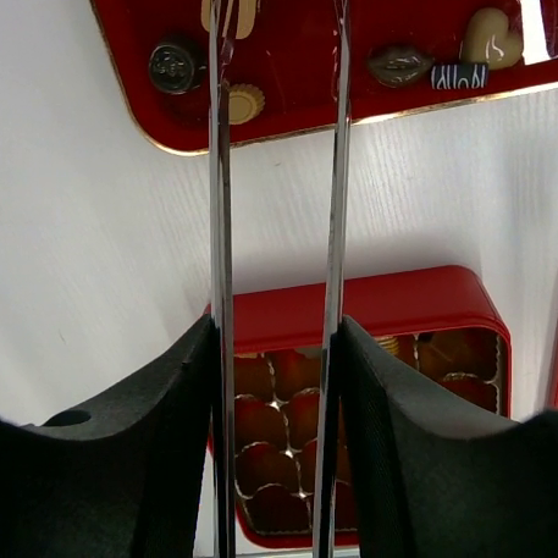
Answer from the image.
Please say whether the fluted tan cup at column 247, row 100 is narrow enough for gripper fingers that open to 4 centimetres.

yep

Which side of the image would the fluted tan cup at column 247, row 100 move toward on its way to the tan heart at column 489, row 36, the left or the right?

right

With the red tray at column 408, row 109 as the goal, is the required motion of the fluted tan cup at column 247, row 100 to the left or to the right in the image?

right

